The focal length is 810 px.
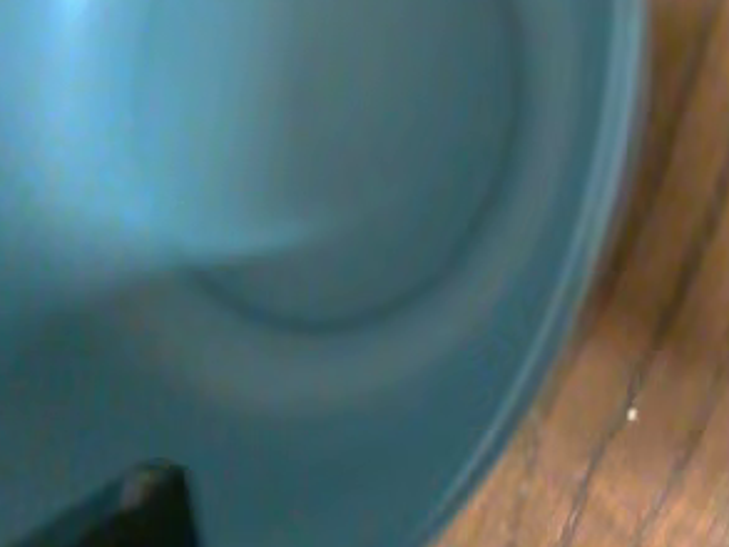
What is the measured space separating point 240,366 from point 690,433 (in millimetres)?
87

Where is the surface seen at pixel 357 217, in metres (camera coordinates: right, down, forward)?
(-0.001, -0.011, 0.155)

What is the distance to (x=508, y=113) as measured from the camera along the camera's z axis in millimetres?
136

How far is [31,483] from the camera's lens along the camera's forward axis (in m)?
0.146

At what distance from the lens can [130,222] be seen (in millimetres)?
182

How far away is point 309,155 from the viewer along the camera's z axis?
16.0cm

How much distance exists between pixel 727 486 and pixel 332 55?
0.104 metres

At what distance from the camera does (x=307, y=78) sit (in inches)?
6.25

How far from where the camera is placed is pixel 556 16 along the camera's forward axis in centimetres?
12.8

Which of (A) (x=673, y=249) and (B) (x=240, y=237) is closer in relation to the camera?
(A) (x=673, y=249)

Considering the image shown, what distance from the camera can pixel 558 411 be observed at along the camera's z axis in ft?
0.452

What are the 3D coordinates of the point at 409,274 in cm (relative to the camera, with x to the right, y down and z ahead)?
(0.9, 0.0, 14.9)

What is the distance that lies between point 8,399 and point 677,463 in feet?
0.394

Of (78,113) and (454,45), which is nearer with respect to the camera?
(454,45)

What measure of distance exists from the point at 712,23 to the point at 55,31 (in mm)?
137

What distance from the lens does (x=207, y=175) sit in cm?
17.3

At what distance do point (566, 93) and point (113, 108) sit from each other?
10.4cm

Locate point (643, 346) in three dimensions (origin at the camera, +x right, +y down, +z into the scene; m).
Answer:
(0.046, 0.012, 0.128)

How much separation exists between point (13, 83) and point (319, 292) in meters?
0.083

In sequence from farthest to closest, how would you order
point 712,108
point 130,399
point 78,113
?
point 78,113 → point 130,399 → point 712,108

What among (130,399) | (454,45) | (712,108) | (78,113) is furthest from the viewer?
(78,113)

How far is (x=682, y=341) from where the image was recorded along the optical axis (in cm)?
12.5

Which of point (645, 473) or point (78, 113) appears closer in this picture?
point (645, 473)
